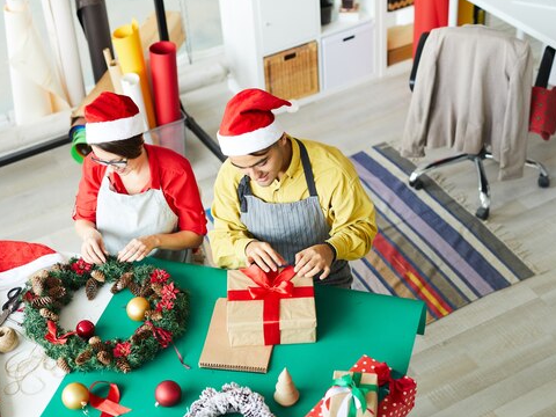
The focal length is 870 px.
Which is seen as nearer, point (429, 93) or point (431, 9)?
point (429, 93)

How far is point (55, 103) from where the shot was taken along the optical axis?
4465mm

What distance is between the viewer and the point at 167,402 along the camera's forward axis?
2.18 metres

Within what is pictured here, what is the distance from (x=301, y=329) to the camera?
7.48 feet

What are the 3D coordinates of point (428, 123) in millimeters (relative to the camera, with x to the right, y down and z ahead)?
(673, -382, 3895)

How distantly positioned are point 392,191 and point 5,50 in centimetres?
219

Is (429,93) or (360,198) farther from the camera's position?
(429,93)

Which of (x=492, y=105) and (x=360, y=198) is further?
(x=492, y=105)

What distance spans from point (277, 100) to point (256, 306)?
564 mm

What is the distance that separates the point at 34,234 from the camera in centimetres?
411

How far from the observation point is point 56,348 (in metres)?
2.33

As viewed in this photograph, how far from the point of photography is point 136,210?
108 inches

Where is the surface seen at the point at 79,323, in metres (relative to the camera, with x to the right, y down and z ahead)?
(-0.54, 0.31, 2.39)

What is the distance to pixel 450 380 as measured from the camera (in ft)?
10.7

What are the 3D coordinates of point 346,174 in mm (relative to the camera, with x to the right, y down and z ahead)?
(201, -99, 2531)

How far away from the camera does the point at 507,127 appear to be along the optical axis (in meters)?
3.71

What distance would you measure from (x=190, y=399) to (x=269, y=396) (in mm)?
201

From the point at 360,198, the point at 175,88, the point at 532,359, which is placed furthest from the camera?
the point at 175,88

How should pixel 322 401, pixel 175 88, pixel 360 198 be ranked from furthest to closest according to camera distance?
pixel 175 88 → pixel 360 198 → pixel 322 401

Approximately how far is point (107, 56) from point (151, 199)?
158 cm

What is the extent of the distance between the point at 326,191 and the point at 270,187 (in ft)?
0.54

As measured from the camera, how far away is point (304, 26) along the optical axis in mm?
4572

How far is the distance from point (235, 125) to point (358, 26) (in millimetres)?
2522
